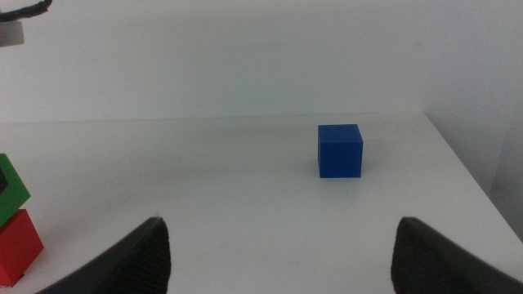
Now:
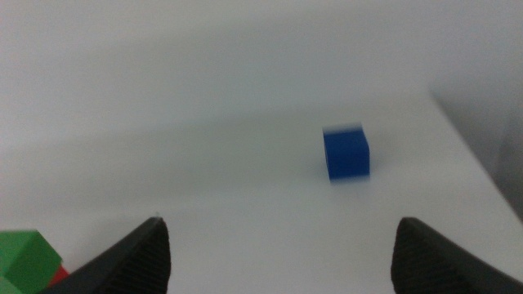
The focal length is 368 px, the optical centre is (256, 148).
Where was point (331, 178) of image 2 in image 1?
[321, 176]
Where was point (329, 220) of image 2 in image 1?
[318, 212]
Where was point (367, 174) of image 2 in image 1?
[358, 176]
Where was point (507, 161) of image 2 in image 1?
[500, 192]
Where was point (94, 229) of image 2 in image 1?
[75, 208]
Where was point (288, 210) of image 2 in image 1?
[277, 201]
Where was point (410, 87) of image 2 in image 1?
[405, 110]
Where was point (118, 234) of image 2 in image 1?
[99, 214]
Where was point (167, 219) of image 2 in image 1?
[151, 204]
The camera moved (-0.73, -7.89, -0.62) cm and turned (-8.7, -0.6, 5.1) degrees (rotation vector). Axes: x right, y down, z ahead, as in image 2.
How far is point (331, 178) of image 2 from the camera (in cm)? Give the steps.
Same point in image 1: (321, 176)
Lens distortion: small
Without the rotation = (321, 176) rotated by (8.7, 0.6, -5.1) degrees = (325, 114)
Parallax in y = 114 - 178 = -64 px
Pixels from centre = 114 - 148 = -34 px
Depth = (focal length * move down - pixels from centre * move ahead) / parallax = (368 * (-7.89) - (-34) * (-0.62)) / (-64) = (-2903.52 - 21.08) / (-64) = -2924.6 / (-64) = 45.7 cm
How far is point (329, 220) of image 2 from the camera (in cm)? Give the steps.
Same point in image 1: (318, 212)
Lens distortion: small
Without the rotation = (318, 212) rotated by (8.7, 0.6, -5.1) degrees = (324, 150)
Parallax in y = 150 - 220 = -70 px
Pixels from centre = 150 - 148 = 2 px
Depth = (focal length * move down - pixels from centre * move ahead) / parallax = (368 * (-7.89) - 2 * (-0.62)) / (-70) = (-2903.52 - (-1.24)) / (-70) = -2902.28 / (-70) = 41.5 cm
